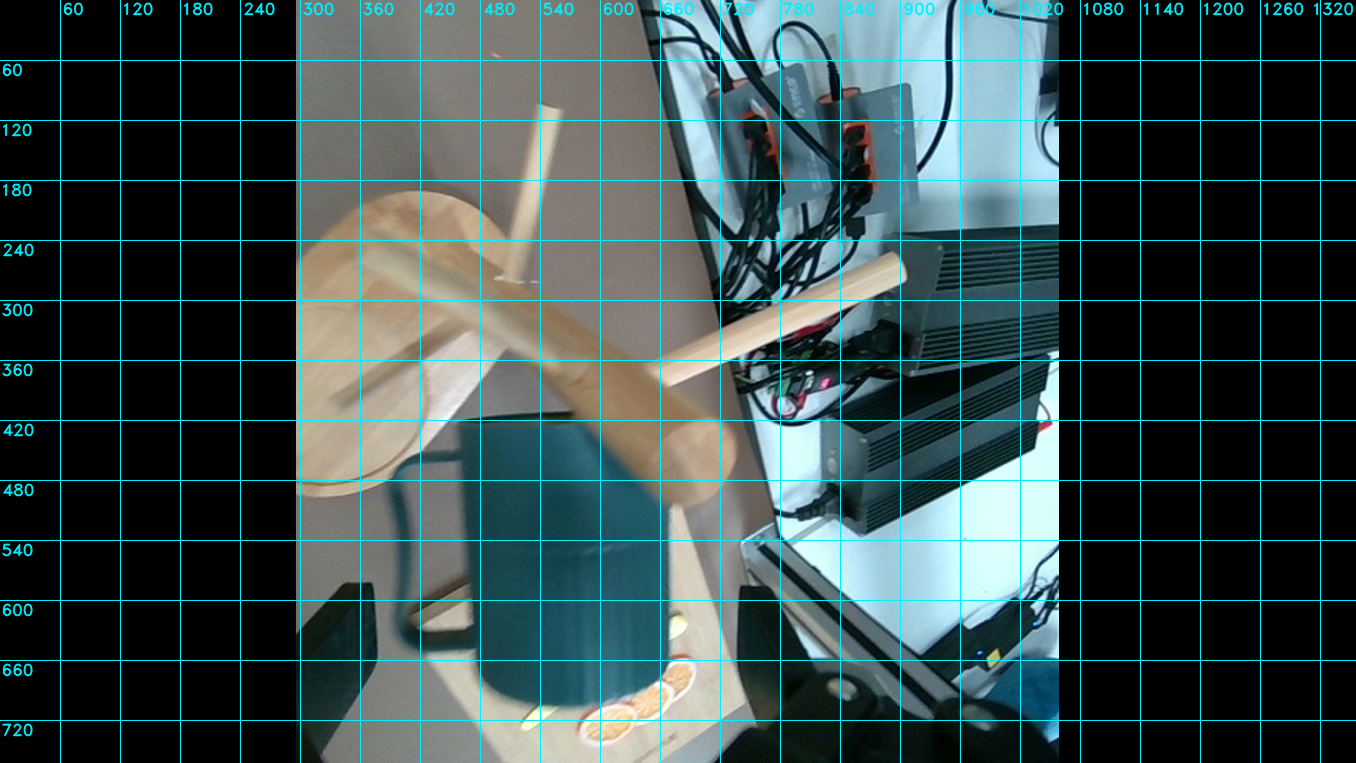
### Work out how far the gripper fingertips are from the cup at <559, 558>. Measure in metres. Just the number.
0.038

